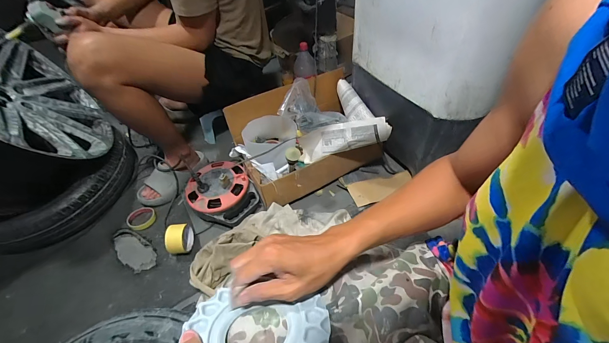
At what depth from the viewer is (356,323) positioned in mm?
333

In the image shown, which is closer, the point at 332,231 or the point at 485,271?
the point at 485,271

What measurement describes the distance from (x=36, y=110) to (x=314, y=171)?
88.3 centimetres

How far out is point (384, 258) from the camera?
1.463ft

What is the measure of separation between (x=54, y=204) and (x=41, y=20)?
1.671 feet

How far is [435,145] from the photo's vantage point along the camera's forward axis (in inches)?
29.15

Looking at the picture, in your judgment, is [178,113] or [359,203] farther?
[178,113]

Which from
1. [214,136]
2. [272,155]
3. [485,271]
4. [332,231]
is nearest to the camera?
[485,271]

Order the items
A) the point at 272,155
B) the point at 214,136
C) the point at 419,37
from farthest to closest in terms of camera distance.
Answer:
1. the point at 214,136
2. the point at 272,155
3. the point at 419,37

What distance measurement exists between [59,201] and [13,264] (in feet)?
0.828

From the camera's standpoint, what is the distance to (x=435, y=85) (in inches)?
26.13

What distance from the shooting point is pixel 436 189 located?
1.242ft

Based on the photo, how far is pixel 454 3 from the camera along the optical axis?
52.8cm

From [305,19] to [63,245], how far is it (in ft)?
3.935

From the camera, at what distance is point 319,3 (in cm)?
81.2

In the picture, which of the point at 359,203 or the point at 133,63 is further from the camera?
the point at 359,203

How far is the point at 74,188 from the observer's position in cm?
87.8

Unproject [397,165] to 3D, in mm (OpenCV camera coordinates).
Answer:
(344, -21, 1016)

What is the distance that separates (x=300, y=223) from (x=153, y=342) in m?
0.444

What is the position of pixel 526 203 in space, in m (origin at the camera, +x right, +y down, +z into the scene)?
(0.184, 0.027, 0.227)

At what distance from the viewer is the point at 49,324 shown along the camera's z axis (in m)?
0.737

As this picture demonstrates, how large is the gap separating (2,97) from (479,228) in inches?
47.19

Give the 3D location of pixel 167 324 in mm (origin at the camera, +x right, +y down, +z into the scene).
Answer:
(-280, 312, 558)
